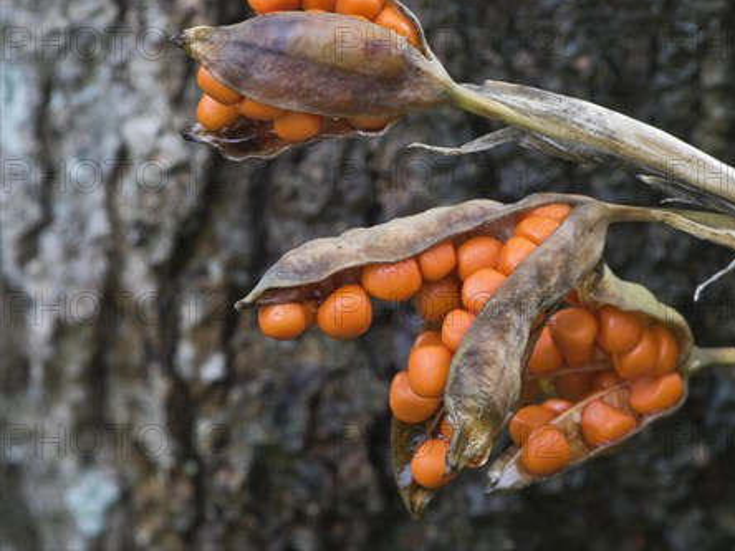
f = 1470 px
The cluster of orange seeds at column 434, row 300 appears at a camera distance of 20.8 centimeters.
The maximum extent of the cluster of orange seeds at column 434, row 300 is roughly 4.4 centimeters.
